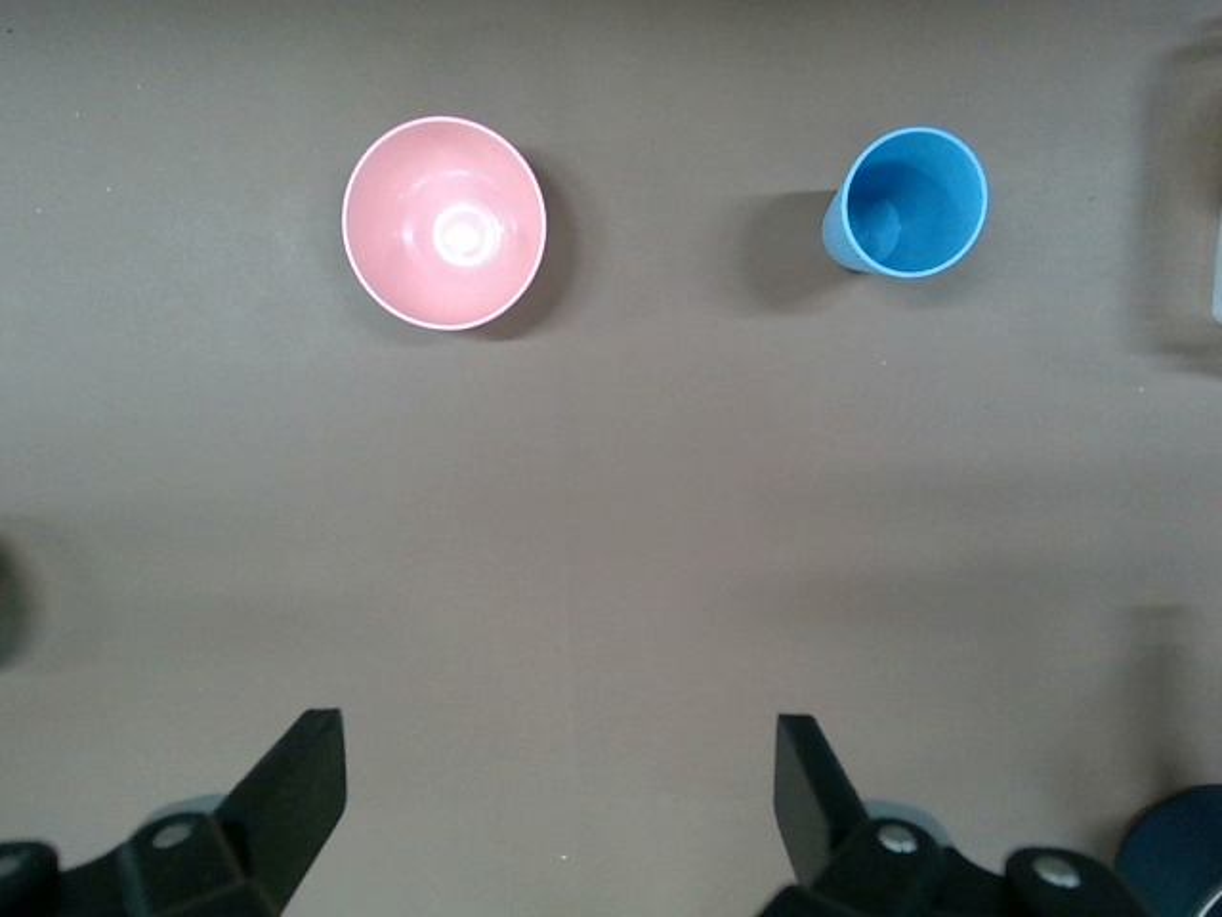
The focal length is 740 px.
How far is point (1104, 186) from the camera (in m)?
0.514
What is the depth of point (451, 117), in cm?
47.8
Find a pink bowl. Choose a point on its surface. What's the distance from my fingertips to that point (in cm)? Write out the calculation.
Where the fingertips would meet: pixel (567, 730), depth: about 16.4 cm
Pink bowl: pixel (443, 201), depth: about 52.3 cm
Forward = object depth - fingertip depth = 52.3 - 16.4 = 35.9 cm
Right of the fingertips: about -11.1 cm
Down from the fingertips: about -24.4 cm
Total distance = sqrt(forward^2 + right^2 + down^2) = sqrt(35.9^2 + (-11.1)^2 + (-24.4)^2) = 44.8 cm
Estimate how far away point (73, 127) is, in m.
0.538
